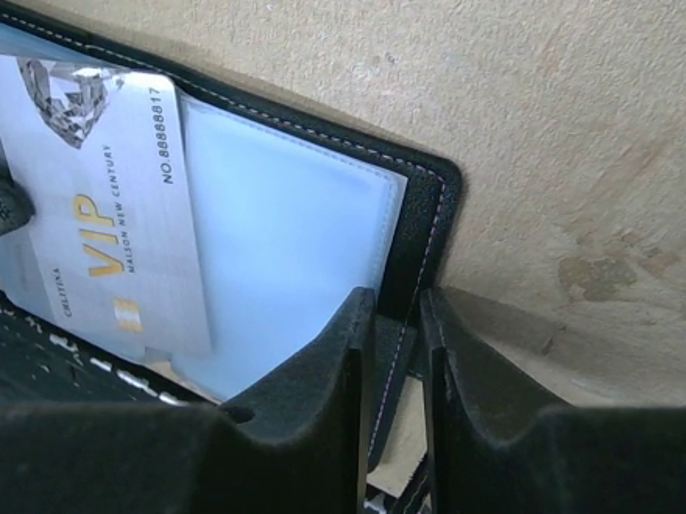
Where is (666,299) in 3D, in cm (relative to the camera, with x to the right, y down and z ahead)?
(6.7, 0.9, 12.1)

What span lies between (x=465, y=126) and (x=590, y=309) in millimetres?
49

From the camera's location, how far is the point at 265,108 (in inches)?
5.59

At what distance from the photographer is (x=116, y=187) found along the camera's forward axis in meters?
0.164

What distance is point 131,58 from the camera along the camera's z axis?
0.152 meters

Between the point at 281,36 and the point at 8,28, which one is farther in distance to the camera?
the point at 8,28

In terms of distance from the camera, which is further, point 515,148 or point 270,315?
point 270,315

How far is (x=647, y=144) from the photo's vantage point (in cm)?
10.9

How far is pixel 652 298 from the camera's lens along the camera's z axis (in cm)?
12.3

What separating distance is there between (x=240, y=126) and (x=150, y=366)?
0.371 feet

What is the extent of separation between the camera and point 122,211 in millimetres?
167

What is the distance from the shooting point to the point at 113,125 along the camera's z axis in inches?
6.07

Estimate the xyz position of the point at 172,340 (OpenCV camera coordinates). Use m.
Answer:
(-0.051, 0.025, 0.190)

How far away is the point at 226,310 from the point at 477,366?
0.321 feet

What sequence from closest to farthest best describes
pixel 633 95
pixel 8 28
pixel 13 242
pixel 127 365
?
pixel 633 95 → pixel 8 28 → pixel 13 242 → pixel 127 365

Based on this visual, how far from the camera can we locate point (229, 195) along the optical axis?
155mm

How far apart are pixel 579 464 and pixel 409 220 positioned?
0.350 ft

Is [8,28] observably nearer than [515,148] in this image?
No

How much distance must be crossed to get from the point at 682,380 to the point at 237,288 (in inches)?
4.41

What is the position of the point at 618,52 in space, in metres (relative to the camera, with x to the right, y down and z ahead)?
(0.049, -0.037, 0.104)

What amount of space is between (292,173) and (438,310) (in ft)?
0.158

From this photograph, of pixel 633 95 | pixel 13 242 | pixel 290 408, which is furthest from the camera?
pixel 13 242

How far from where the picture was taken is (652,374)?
131 mm
